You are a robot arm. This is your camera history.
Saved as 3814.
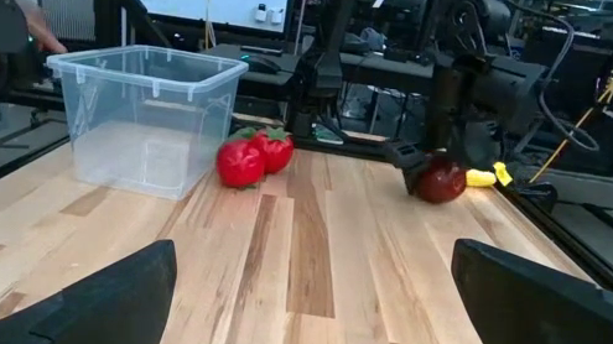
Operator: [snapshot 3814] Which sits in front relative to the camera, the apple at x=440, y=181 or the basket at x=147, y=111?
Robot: the basket
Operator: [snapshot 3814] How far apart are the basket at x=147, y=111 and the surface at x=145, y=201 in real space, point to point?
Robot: around 111 mm
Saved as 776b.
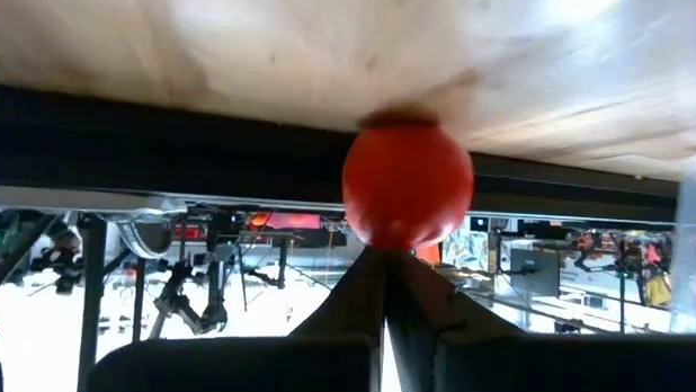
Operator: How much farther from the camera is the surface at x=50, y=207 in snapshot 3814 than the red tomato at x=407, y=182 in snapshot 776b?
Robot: 341 mm
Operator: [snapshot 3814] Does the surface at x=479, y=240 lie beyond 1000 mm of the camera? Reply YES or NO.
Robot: NO
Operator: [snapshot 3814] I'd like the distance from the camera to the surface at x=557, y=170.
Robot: around 3851 mm
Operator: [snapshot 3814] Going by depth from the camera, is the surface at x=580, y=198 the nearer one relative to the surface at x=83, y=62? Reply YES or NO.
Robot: NO
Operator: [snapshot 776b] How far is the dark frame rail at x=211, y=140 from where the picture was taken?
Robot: around 97 mm
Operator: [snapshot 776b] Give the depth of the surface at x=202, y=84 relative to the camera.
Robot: around 67 mm
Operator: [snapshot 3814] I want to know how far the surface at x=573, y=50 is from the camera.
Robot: around 2190 mm
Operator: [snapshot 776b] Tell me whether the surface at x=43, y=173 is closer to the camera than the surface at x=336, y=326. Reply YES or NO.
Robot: NO
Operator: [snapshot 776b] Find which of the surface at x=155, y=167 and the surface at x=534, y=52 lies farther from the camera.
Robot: the surface at x=155, y=167
